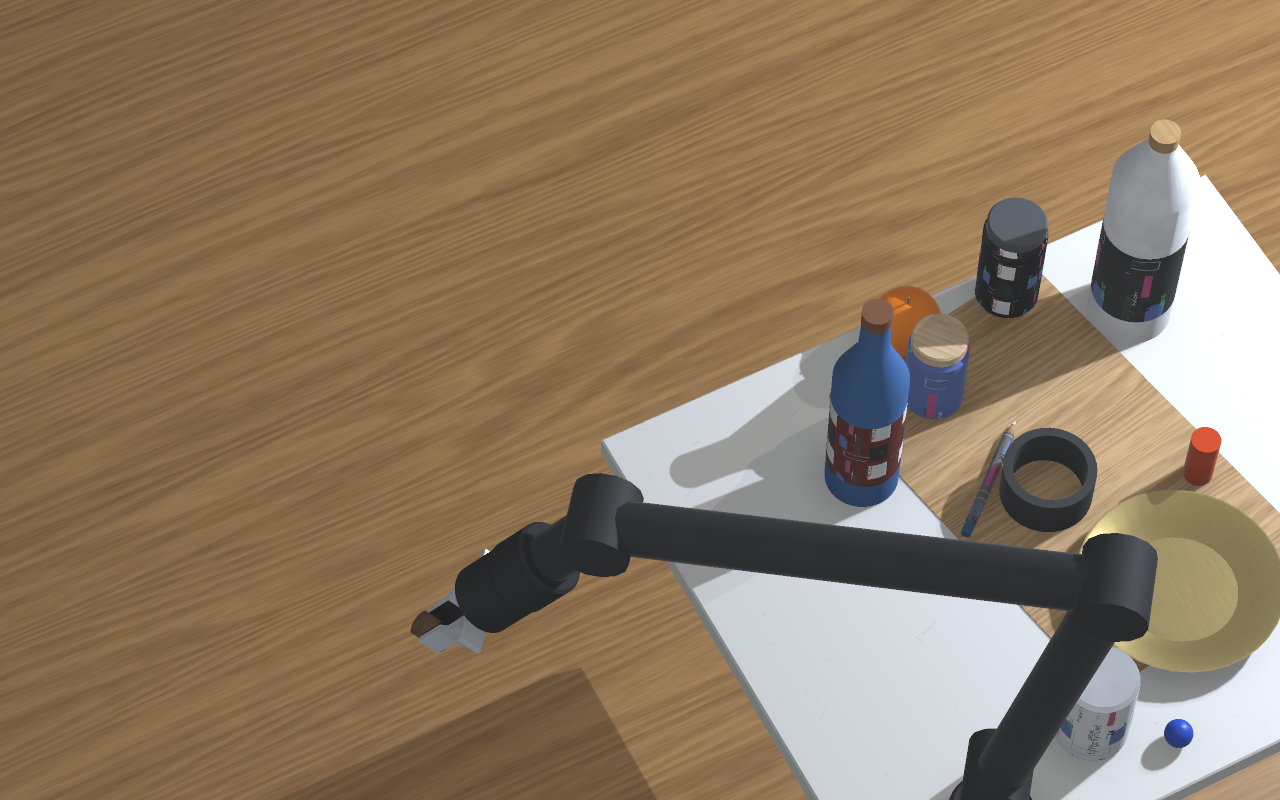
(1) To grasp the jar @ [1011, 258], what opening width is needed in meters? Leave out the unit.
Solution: 0.07
